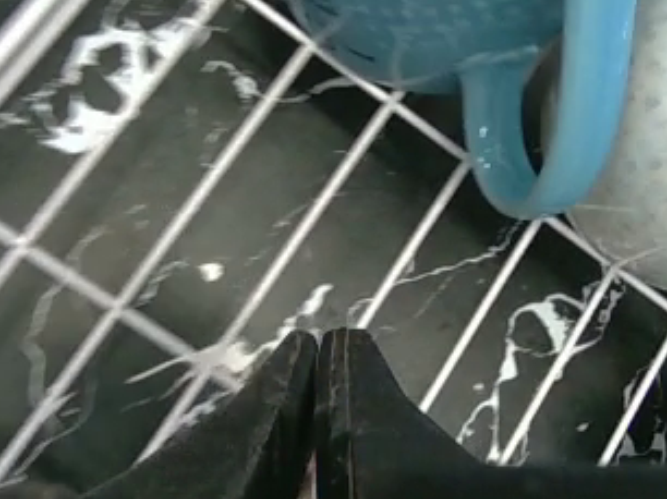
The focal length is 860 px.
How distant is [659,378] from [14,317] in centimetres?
20.7

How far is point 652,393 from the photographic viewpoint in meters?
0.287

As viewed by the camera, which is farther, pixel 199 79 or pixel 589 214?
pixel 199 79

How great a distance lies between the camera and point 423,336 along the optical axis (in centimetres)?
27.1

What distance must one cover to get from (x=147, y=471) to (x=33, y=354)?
6.78 inches

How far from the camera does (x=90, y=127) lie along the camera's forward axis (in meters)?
0.253

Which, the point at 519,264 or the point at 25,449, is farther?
the point at 519,264

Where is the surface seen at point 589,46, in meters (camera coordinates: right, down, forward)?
(0.048, -0.038, 0.158)

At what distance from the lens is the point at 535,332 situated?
0.917ft

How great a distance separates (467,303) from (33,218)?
0.134 m

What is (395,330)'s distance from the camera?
0.269 meters

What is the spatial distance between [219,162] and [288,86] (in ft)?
0.121

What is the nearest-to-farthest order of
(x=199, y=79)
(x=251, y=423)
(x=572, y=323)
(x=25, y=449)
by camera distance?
(x=251, y=423)
(x=25, y=449)
(x=199, y=79)
(x=572, y=323)

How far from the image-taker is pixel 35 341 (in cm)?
24.4

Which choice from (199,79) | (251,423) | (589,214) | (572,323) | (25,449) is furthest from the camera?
(572,323)

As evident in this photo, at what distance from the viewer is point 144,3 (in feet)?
0.852

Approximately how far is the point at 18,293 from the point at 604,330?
0.607ft

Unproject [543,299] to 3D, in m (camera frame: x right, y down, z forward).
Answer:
(0.070, 0.017, 0.281)

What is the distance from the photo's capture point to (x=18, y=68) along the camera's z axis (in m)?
0.249

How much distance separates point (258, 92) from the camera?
0.870 feet

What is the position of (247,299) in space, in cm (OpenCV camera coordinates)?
(-2.6, 1.5, 25.9)

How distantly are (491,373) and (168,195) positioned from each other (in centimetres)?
11.6

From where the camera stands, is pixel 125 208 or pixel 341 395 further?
pixel 125 208
